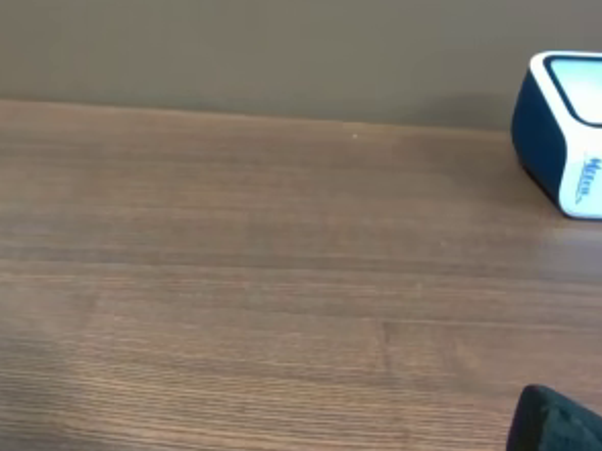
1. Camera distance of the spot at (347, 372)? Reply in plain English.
The depth of the spot at (347, 372) is 0.353 meters.
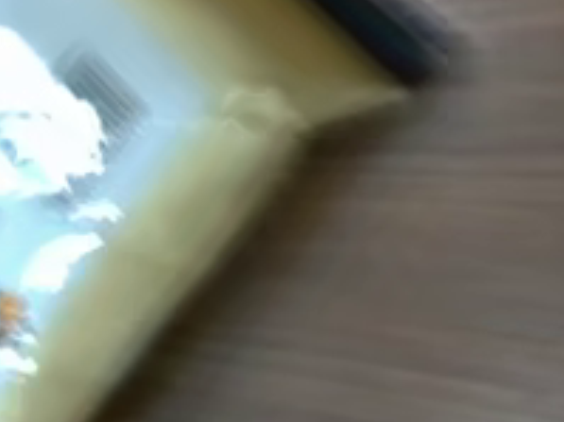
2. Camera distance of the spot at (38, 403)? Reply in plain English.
The depth of the spot at (38, 403) is 0.179 meters.
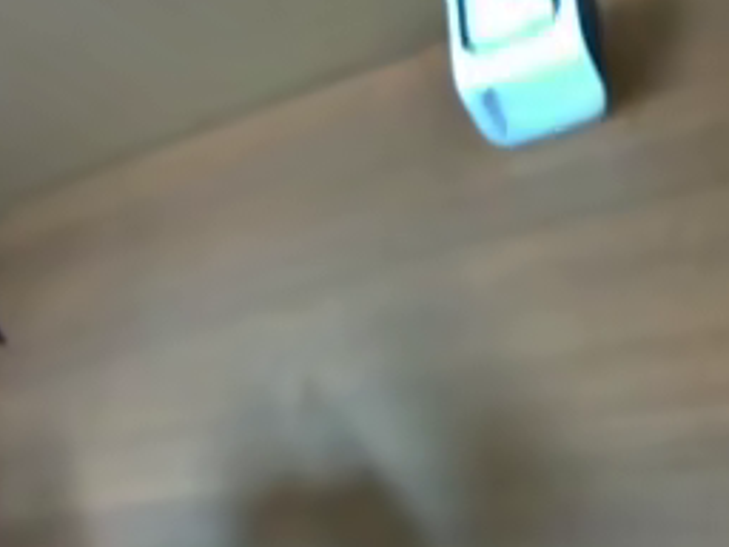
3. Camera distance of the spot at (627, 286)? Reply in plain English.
The depth of the spot at (627, 286) is 0.476 meters.
